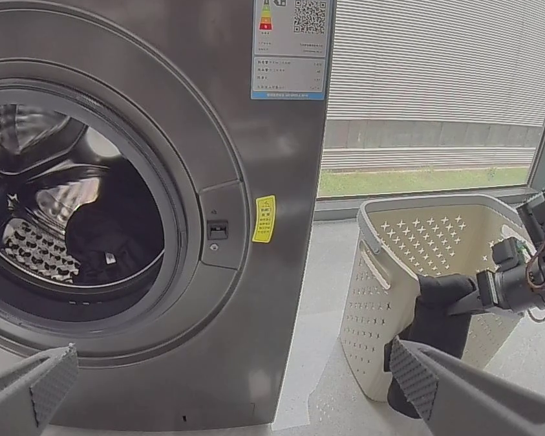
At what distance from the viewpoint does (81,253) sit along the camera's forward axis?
1.513ft

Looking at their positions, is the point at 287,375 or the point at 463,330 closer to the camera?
the point at 463,330

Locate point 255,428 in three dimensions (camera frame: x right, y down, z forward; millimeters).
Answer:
(-23, 404, 593)

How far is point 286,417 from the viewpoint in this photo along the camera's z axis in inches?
24.41

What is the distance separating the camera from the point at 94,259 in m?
0.464

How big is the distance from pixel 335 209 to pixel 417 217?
0.538 m

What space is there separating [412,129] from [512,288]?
98.8cm

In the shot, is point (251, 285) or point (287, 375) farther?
point (287, 375)

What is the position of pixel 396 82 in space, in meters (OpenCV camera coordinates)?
(0.454, -0.473, 1.119)

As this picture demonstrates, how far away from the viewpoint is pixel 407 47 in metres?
1.059

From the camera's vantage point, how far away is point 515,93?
1.268m

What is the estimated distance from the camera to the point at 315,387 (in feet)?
2.241

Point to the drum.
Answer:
[53,209]

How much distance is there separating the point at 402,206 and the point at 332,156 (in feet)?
1.878

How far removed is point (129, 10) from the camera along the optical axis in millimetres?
211

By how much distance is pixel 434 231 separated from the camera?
739 mm

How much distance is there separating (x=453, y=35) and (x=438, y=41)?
7.5cm
